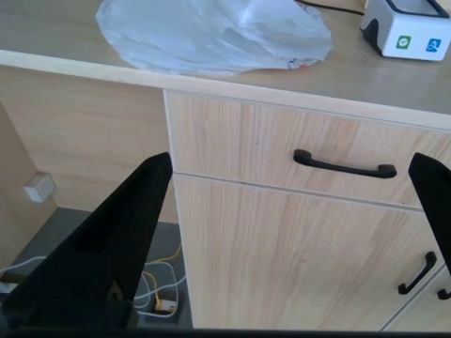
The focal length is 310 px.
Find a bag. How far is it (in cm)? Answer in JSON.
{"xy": [213, 38], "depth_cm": 32.9}
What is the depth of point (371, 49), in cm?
41.5
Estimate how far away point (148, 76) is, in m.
0.357
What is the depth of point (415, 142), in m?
0.368
